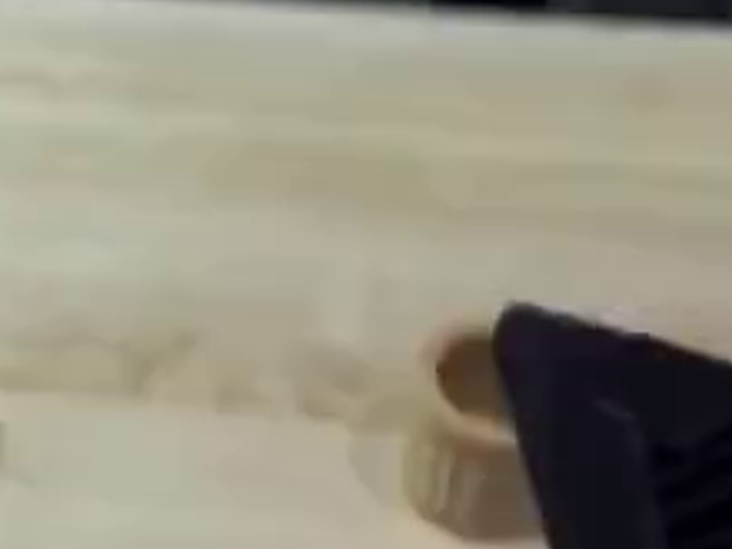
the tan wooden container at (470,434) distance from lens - 0.410m.
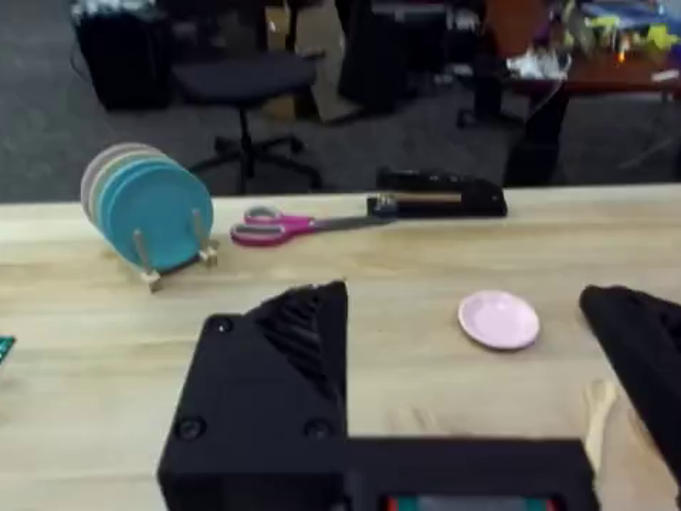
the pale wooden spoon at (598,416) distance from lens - 0.435m.
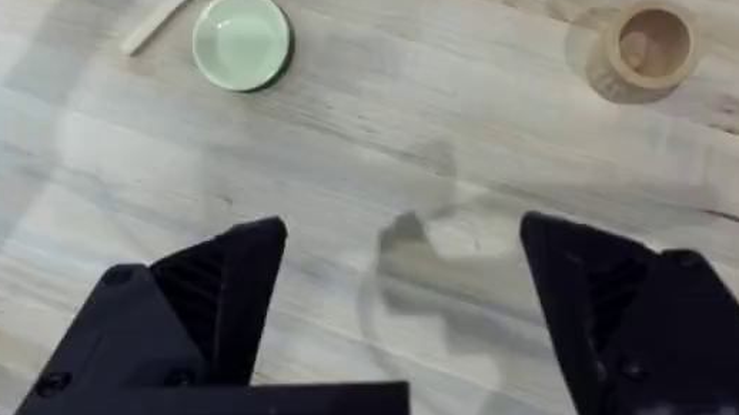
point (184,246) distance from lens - 0.437m.
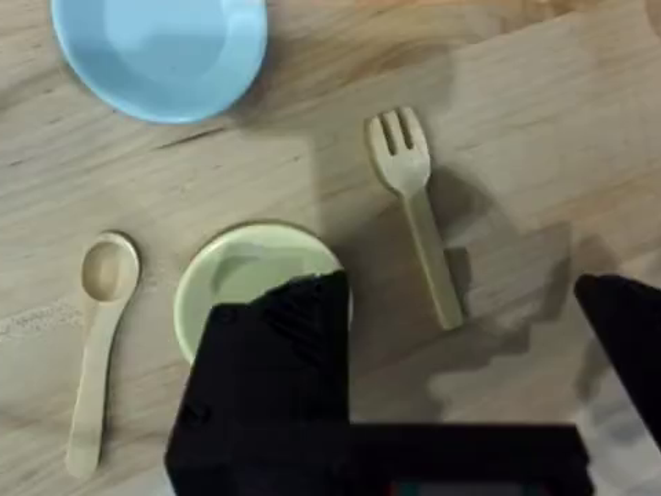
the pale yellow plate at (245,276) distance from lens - 0.226m.
